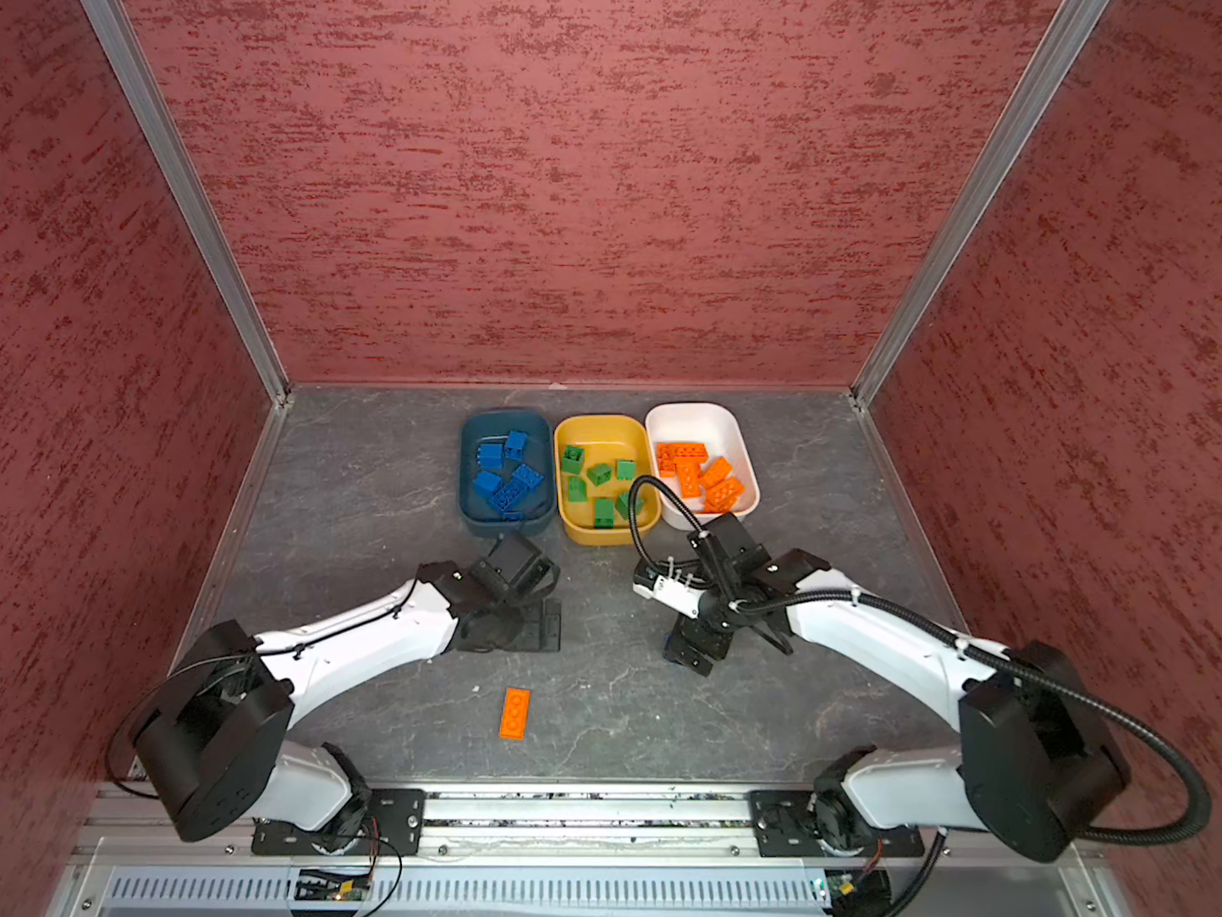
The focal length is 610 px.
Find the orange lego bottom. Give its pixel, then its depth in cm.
(515, 706), 84.4 cm
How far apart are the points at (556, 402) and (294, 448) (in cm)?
50.5
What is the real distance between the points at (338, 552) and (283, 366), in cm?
45.4
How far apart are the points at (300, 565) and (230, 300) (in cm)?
48.8
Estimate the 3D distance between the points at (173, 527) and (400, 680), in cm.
42.4
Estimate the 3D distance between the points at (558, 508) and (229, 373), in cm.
64.1
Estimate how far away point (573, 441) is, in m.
1.128
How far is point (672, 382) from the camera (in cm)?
126.8
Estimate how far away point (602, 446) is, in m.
1.143
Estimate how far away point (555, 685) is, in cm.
87.2
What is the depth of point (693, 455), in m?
1.090
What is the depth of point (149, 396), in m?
0.869
